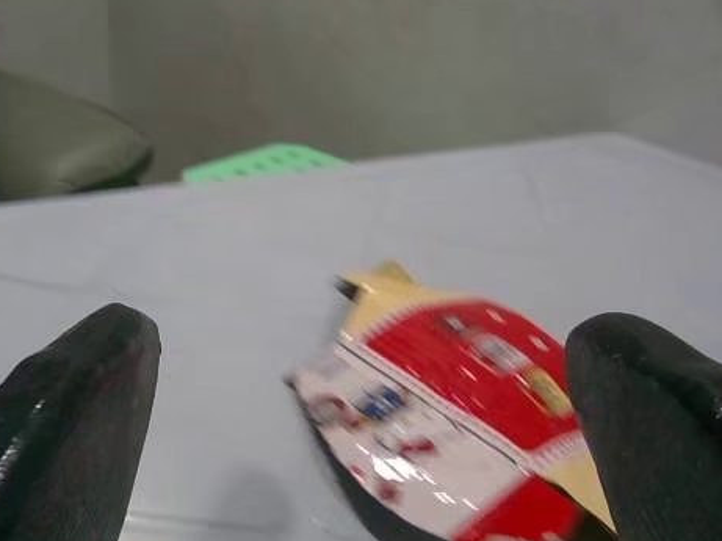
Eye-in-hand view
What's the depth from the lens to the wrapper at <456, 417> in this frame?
21.4 cm
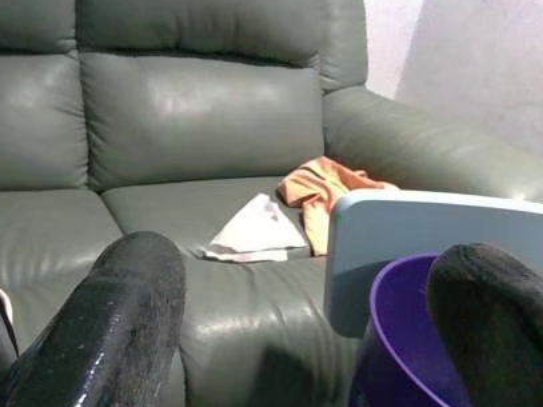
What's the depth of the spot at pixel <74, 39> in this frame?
101.5 cm
